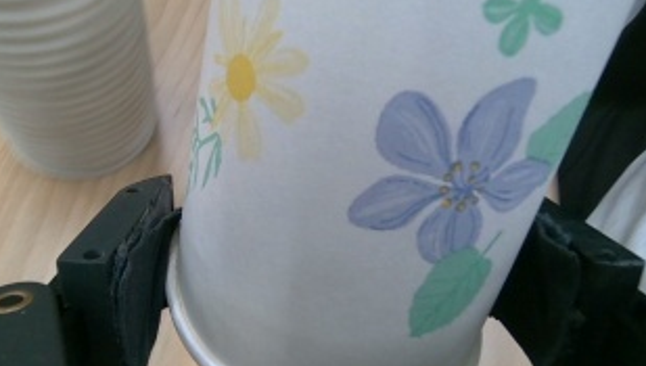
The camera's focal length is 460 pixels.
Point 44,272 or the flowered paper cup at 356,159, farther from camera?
point 44,272
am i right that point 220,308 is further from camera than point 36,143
no
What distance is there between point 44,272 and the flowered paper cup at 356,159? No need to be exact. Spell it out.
seventeen centimetres
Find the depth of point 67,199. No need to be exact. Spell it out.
nineteen centimetres
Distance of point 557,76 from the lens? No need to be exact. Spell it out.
six centimetres
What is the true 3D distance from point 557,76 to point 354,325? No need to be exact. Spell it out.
four centimetres
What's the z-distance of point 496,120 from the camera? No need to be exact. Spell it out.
six centimetres
